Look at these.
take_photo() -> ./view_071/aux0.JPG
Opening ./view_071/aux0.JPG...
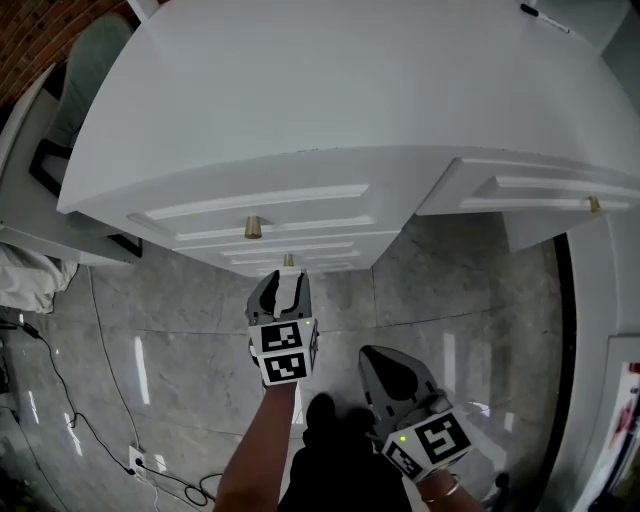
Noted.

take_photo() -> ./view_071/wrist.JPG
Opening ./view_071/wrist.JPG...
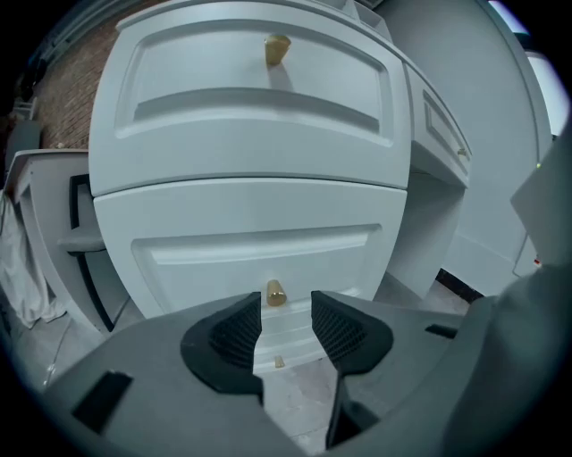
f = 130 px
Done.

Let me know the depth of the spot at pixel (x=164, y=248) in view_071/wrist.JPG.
Around 107 millimetres.
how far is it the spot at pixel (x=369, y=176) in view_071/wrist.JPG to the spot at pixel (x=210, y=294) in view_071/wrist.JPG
224 millimetres
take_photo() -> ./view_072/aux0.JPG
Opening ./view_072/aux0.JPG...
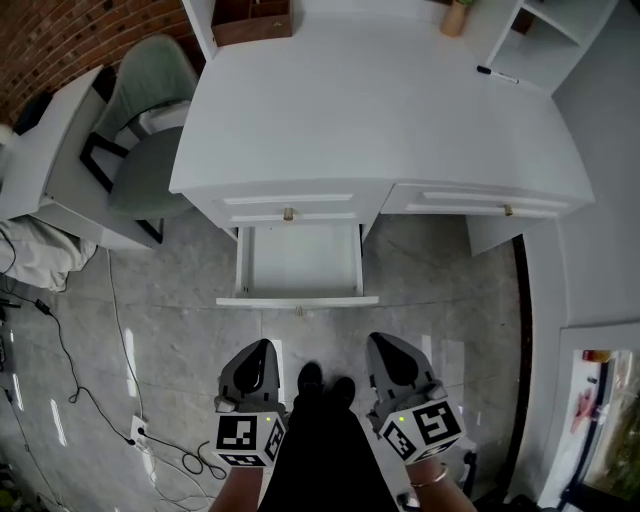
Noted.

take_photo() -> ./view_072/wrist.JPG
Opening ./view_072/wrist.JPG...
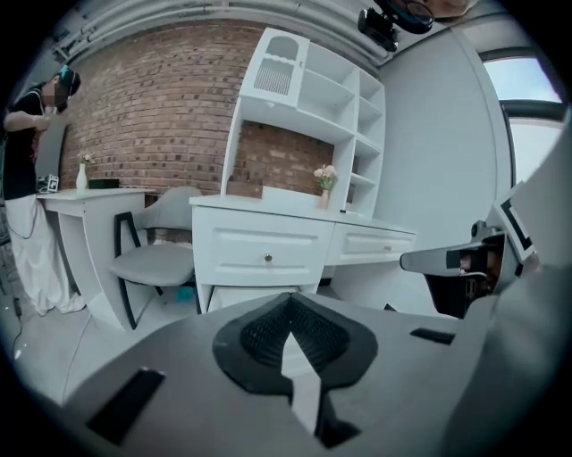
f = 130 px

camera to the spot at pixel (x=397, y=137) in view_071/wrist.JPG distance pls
Somewhere near 124 millimetres.
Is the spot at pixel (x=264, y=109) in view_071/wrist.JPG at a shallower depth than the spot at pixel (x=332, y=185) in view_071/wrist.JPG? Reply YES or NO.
YES
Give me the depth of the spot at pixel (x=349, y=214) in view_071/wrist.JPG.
The spot at pixel (x=349, y=214) in view_071/wrist.JPG sits about 139 millimetres away.
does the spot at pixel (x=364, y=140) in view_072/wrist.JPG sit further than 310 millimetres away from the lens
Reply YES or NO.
YES
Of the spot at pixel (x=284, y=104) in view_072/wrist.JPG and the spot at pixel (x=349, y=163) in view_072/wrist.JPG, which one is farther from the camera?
The spot at pixel (x=349, y=163) in view_072/wrist.JPG is more distant.
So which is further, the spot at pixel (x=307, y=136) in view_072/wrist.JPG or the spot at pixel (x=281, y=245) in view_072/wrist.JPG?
The more distant is the spot at pixel (x=307, y=136) in view_072/wrist.JPG.
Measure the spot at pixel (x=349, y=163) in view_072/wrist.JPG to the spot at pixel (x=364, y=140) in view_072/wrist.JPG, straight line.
Around 208 millimetres, point to point.
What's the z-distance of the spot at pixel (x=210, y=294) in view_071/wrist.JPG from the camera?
Roughly 135 millimetres from the viewpoint.
